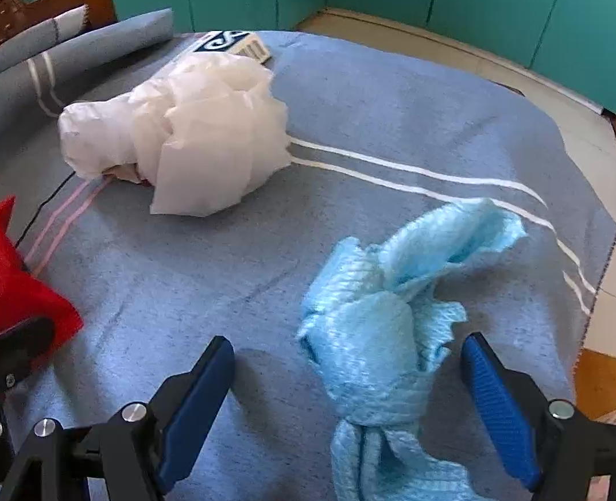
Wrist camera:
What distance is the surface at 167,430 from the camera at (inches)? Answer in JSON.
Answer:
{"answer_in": 2.7}
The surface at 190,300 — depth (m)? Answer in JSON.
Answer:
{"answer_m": 0.132}
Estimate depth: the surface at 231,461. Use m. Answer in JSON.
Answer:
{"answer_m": 0.100}
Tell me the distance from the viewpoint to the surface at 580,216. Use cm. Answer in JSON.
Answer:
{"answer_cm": 15.8}
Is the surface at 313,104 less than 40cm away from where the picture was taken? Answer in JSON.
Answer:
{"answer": true}
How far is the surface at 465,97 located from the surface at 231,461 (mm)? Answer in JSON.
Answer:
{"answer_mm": 217}
